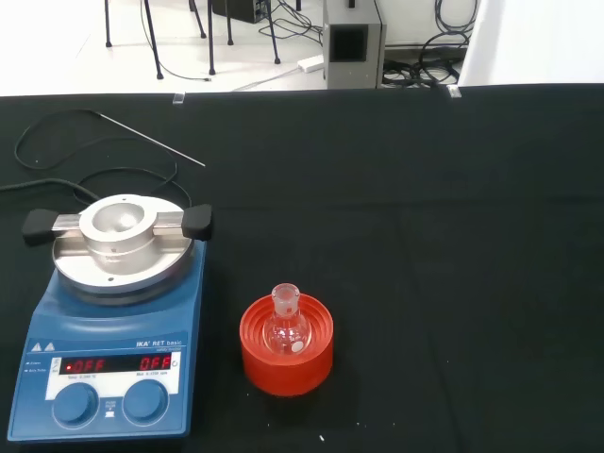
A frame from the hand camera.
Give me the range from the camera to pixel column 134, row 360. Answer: 54.3 centimeters
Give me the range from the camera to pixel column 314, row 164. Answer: 87.5 centimeters
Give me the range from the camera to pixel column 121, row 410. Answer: 51.9 centimeters
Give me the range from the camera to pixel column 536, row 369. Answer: 59.5 centimeters
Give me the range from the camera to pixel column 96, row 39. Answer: 297.9 centimeters
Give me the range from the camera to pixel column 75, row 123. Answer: 96.4 centimeters
